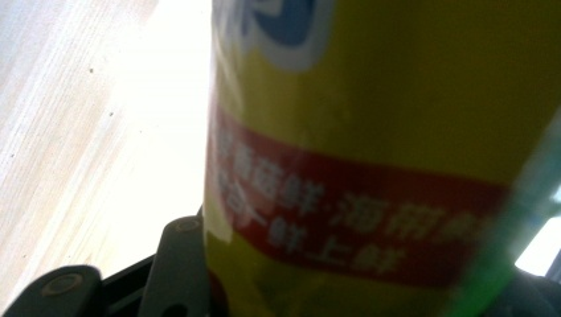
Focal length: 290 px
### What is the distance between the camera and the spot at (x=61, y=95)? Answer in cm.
17.4cm

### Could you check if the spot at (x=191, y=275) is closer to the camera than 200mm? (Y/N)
Y

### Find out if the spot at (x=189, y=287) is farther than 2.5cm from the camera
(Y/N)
Y

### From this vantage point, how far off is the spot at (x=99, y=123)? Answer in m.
0.208m

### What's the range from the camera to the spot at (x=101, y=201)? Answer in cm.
25.2cm

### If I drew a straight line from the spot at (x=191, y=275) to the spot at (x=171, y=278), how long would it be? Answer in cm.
0.4cm

